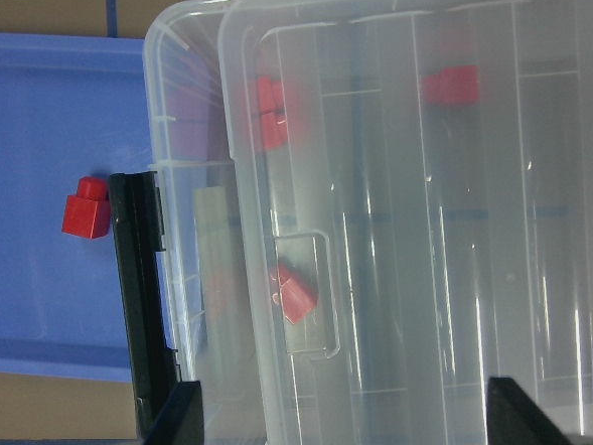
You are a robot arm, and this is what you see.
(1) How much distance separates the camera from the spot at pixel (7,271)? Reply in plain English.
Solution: Relative to the camera, the spot at pixel (7,271) sits at a depth of 49.3 centimeters.
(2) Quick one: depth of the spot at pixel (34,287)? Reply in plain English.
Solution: The spot at pixel (34,287) is at a depth of 49.3 centimeters.
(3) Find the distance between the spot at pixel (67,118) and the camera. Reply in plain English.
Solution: In camera coordinates, the spot at pixel (67,118) has a depth of 47.1 centimeters.
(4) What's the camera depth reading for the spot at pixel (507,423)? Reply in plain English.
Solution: The spot at pixel (507,423) has a depth from the camera of 12.9 centimeters.
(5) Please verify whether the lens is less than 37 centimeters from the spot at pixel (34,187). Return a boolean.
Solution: false
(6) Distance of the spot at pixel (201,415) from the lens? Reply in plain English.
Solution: Along the camera's viewing axis, the spot at pixel (201,415) is 14.5 centimeters out.
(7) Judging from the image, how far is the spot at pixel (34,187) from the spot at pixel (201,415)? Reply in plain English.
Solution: The estimated distance from the spot at pixel (201,415) to the spot at pixel (34,187) is 42.3 centimeters.
